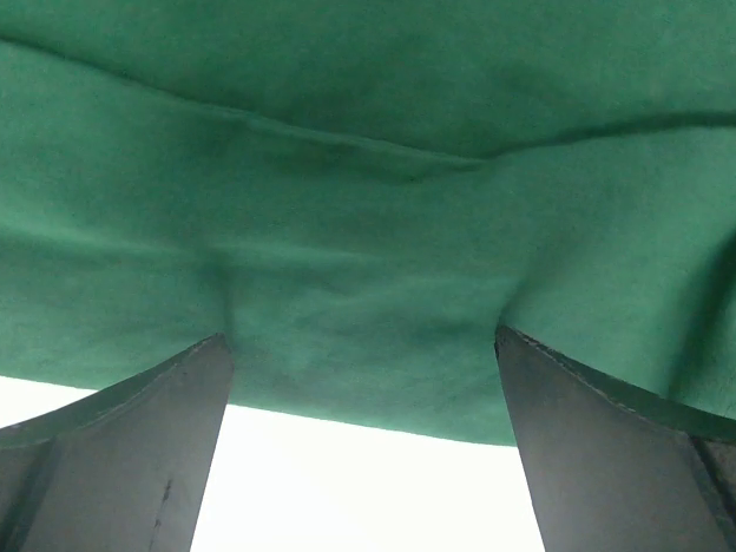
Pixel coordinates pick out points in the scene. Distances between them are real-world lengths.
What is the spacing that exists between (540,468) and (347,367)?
0.078 meters

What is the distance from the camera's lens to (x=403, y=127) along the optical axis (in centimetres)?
14.3

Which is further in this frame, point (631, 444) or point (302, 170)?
point (302, 170)

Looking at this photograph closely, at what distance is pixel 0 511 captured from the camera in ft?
0.181

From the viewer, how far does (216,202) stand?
144mm

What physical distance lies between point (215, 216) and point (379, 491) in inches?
5.82

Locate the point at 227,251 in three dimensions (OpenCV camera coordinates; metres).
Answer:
(-0.046, -0.008, 0.149)

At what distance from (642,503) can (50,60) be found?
17.1 cm

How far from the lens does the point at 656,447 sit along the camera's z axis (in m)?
0.067

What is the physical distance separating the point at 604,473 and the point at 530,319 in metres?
0.092

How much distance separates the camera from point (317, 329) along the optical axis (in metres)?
0.162

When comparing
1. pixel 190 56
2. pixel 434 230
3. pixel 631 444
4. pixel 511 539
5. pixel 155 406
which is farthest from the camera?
pixel 511 539

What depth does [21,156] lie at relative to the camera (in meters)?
0.134

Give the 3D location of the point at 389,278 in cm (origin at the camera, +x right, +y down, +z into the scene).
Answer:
(0.7, 0.1, 15.5)

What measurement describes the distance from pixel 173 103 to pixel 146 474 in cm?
10.1

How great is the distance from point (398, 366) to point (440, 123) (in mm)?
87

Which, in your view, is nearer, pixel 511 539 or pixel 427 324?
pixel 427 324

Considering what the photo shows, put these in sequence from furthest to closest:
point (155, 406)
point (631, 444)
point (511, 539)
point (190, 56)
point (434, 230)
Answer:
point (511, 539) > point (434, 230) > point (190, 56) > point (155, 406) > point (631, 444)

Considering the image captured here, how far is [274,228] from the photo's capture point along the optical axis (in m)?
0.144

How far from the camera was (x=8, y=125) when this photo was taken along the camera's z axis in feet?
0.430

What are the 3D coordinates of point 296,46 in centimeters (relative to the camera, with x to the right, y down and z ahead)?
(-2.0, -6.5, 13.0)

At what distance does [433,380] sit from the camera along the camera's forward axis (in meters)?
0.174

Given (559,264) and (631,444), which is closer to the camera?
(631,444)
